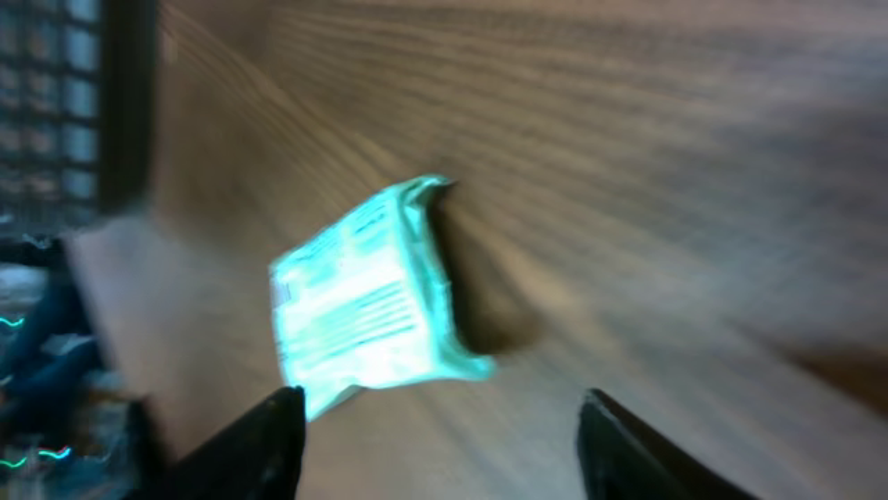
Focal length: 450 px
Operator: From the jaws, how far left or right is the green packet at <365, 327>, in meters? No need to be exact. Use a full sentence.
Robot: In the left-right direction, the green packet at <365, 327> is displaced from the claw by 0.03 m to the left.
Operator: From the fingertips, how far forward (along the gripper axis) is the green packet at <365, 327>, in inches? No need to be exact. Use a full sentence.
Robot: The along-axis distance from the fingertips to the green packet at <365, 327> works out to 3 in.
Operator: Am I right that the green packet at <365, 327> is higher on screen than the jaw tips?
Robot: Yes.
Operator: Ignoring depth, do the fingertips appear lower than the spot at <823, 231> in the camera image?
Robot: Yes.
